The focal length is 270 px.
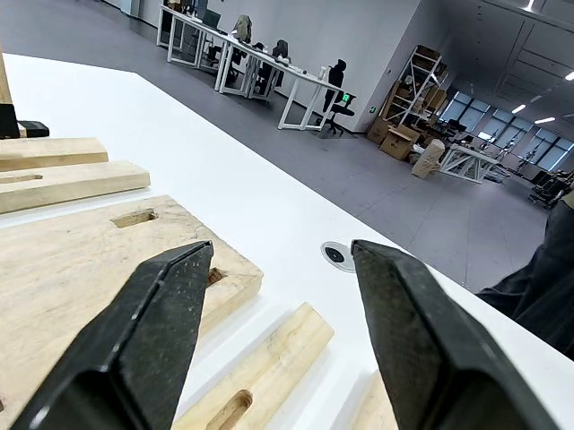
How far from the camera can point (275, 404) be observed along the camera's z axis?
160mm

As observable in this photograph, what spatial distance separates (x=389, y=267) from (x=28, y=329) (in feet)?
0.59

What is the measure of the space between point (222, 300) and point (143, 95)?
0.56 metres

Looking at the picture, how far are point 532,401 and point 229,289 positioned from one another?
0.602 feet

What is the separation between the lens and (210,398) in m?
0.15

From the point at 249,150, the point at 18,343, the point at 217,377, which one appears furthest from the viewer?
the point at 249,150

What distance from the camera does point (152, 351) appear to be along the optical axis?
2.45 inches

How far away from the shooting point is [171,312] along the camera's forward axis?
71 mm

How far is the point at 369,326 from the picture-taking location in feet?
0.28

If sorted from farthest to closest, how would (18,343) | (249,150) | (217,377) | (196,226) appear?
(249,150) > (196,226) > (217,377) > (18,343)

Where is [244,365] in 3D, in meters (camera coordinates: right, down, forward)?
(-0.024, 0.084, 0.172)

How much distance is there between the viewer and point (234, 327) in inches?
8.56

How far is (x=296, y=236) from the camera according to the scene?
354mm

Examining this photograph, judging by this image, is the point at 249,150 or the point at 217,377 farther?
the point at 249,150

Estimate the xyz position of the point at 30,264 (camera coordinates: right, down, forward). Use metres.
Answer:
(-0.157, 0.020, 0.169)

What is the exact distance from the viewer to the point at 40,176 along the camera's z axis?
0.24 meters

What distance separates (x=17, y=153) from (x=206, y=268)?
0.28 m

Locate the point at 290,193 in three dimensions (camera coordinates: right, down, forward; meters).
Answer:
(0.011, -0.066, 0.455)

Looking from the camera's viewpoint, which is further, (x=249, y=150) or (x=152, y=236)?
(x=249, y=150)

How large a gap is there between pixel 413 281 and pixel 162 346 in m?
0.06

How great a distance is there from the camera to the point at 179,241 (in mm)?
231

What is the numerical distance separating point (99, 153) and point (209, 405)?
0.29 metres

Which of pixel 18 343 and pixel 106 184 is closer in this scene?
pixel 18 343
